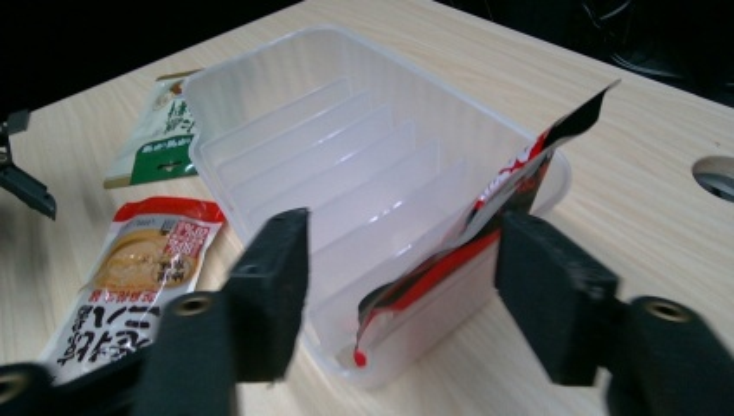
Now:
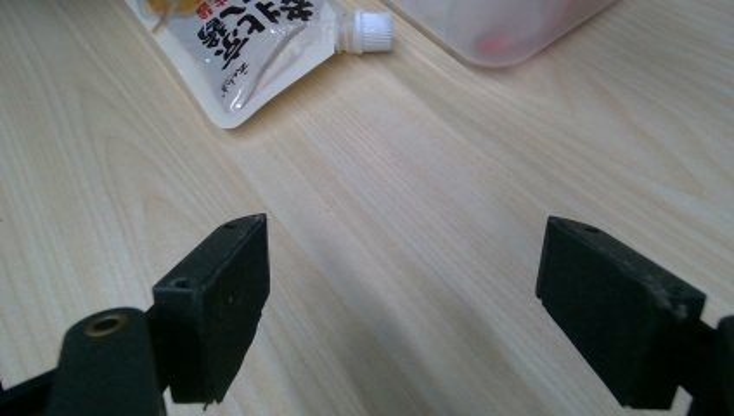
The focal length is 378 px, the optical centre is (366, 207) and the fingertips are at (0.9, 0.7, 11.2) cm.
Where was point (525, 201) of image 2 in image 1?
out of view
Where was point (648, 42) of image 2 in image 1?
[506, 351]
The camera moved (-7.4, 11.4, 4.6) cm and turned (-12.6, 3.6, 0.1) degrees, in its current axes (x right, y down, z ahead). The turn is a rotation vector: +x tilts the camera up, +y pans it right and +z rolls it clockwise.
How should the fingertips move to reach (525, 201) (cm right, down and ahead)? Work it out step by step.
Same point in image 1: out of view, so can't triangulate
Estimated depth ≈ 14.8 cm
Right of the camera = (x − centre x) × depth / focal length = (525 − 366) × 14.8 / 378 = 6.2 cm
Down from the camera = (y − centre y) × depth / focal length = (201 − 207) × 14.8 / 378 = -0.2 cm
From the fingertips = (right, down, depth) − fingertips = (6.2, -0.2, 14.8) − (0.9, 0.7, 11.2) = (5.3, -0.9, 3.6) cm
Would the fingertips close on that exact spot? no
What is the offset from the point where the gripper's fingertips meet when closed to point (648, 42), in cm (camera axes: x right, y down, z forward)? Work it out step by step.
Same point in image 1: (506, 351)
Lens distortion: small
Without the rotation = (506, 351) rotated by (12.6, -3.6, -0.1) degrees = (473, 260)
Parallax in y = 260 − 42 = 218 px
Pixels from centre = 260 − 207 = 53 px
Depth = (focal length × move down − pixels from centre × move ahead) / parallax = (378 × 11.4 − 53 × 4.6) / 218 = (4309.2 − 243.8) / 218 = 4065.4 / 218 = 18.6 cm
Right of the camera ≈ 14.0 cm
Down from the camera ≈ -8.3 cm
From the fingertips = (right, down, depth) − fingertips = (14.0, -8.3, 18.6) − (0.9, 0.7, 11.2) = (13.1, -9.0, 7.4) cm
Would the fingertips close on that exact spot? no
